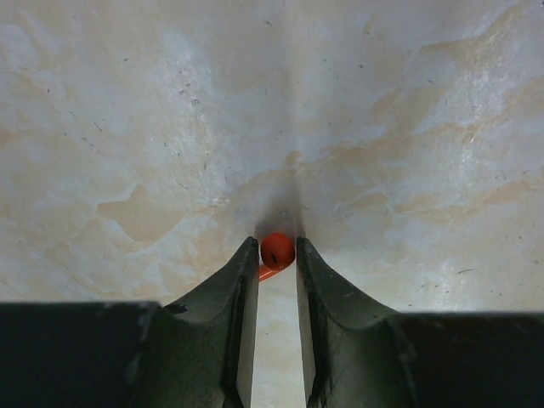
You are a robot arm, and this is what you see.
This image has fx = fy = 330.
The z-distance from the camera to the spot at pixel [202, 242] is 15.9 centimeters.
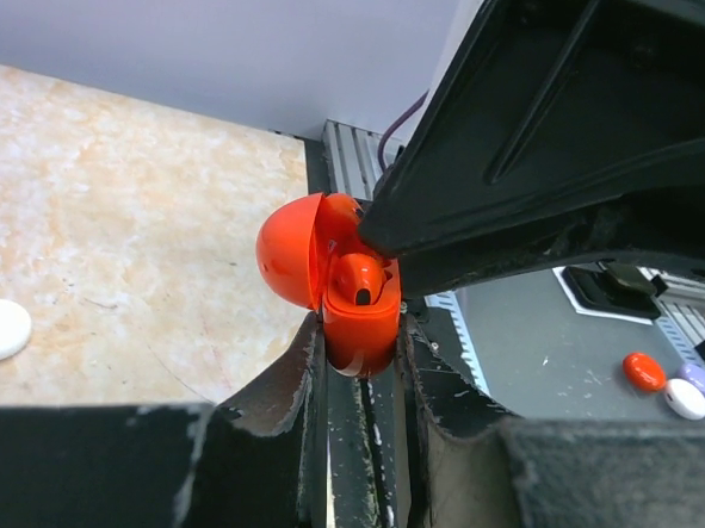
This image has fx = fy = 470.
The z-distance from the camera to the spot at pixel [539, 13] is 11.6 centimeters.
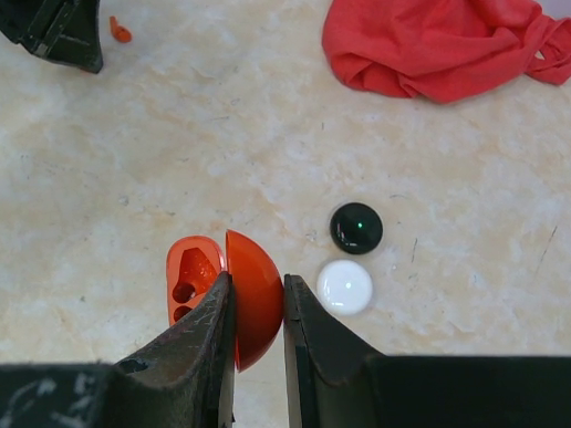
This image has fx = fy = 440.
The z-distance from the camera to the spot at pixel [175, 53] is 43.6 centimeters.
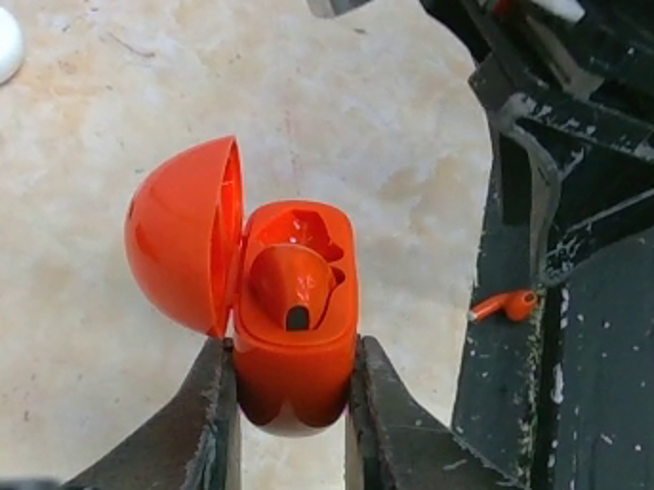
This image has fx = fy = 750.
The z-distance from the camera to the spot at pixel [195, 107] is 35.2 centimeters.
